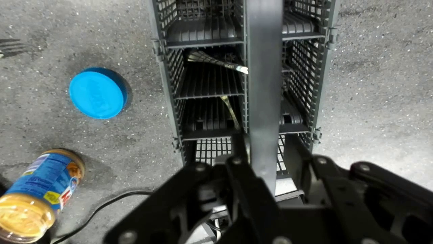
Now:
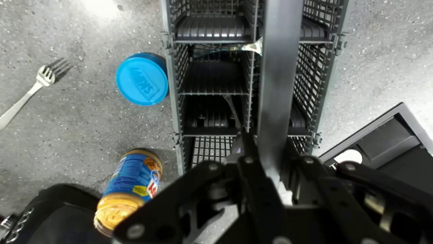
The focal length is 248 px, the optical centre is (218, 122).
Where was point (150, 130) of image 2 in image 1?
[86, 137]
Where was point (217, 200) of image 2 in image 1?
on the gripper
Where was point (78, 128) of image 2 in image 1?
[5, 109]
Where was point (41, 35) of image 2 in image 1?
[4, 9]
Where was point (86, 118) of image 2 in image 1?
[20, 103]
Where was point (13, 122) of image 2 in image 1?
out of view
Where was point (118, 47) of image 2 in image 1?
[85, 55]
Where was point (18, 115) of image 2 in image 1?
out of view
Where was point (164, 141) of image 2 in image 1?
[96, 151]
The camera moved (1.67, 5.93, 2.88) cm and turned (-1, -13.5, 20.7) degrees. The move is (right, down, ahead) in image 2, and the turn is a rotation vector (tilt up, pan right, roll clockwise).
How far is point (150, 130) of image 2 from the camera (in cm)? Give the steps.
Match in image 1: (86, 137)
Lens distortion: small
Without the rotation = (86, 137) rotated by (1, 13.5, -20.7) degrees = (164, 163)
Disparity in y = 163 − 130 = 33 px
Pixels from centre = 163 − 122 = 41 px
Depth = (focal length × move down − pixels from centre × move ahead) / disparity = (248 × 5.93 − 41 × 2.88) / 33 = (1470.64 − 118.08) / 33 = 1352.56 / 33 = 41.0 cm
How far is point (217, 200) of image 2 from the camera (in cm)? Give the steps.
Match in image 1: it moves with the camera, so can't triangulate
Depth ≈ 12.1 cm
